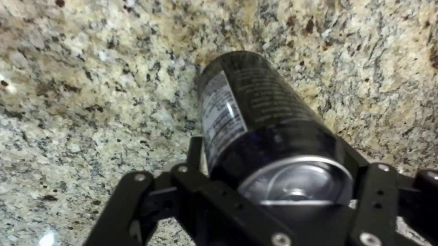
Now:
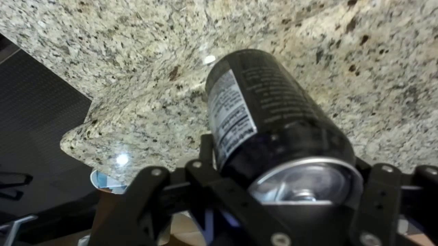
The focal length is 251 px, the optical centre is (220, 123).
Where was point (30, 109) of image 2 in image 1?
out of view
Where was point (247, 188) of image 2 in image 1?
on the gripper
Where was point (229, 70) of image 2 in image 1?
moved
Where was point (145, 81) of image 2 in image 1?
out of view
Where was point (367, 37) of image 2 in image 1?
out of view
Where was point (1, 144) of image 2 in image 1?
out of view
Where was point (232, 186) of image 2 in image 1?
on the gripper
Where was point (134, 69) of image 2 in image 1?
out of view
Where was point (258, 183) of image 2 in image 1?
moved
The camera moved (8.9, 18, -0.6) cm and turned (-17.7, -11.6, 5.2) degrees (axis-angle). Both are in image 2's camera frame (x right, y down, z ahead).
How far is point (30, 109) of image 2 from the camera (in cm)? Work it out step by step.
In image 1: out of view, so can't triangulate
Estimated depth ≈ 163.0 cm
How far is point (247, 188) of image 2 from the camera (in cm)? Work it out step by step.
In image 1: it moves with the camera, so can't triangulate
Estimated depth ≈ 10.8 cm
